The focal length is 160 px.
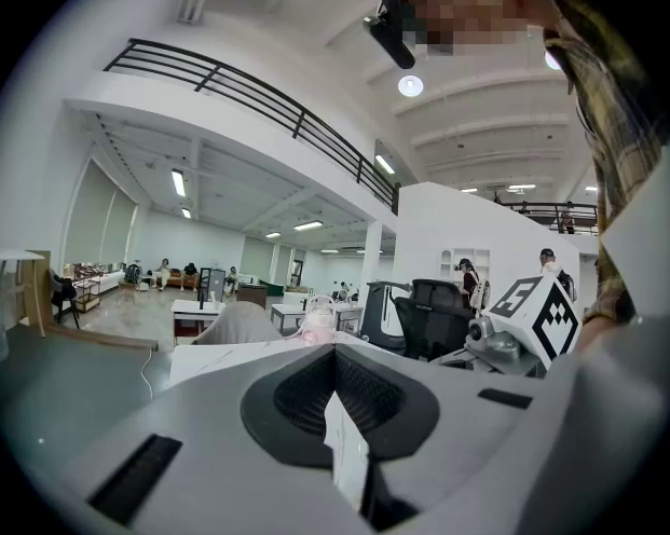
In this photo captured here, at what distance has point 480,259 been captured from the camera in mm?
2560

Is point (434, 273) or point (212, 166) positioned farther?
point (434, 273)

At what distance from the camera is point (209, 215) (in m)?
4.712

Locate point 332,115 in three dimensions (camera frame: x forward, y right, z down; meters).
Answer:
(2.728, -0.038, -3.234)

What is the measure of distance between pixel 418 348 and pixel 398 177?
622.2 centimetres

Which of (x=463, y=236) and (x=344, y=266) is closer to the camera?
(x=463, y=236)

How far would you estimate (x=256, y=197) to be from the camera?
3.469 meters

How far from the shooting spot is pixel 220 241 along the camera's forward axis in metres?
5.658

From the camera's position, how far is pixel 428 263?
10.873 ft

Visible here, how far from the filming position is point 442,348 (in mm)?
861

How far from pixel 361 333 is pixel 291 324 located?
124.3 cm

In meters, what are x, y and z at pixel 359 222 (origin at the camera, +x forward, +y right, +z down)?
(4.404, 0.689, -1.246)

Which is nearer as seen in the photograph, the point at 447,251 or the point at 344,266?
the point at 447,251

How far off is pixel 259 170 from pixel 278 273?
4255mm

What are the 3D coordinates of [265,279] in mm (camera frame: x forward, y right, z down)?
(6470, -2876, 518)

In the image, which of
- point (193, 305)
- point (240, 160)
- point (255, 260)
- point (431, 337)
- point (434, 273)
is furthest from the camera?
point (255, 260)

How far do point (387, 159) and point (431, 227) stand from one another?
3078 mm

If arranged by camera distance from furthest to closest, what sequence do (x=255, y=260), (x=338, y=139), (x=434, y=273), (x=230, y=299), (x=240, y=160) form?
(x=255, y=260), (x=230, y=299), (x=434, y=273), (x=338, y=139), (x=240, y=160)

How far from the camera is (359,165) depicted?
3.202m

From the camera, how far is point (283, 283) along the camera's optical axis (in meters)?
6.237

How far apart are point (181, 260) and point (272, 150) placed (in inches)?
231.15

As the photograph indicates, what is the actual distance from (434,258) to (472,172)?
5468 mm

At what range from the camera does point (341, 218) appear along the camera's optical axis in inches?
168.15
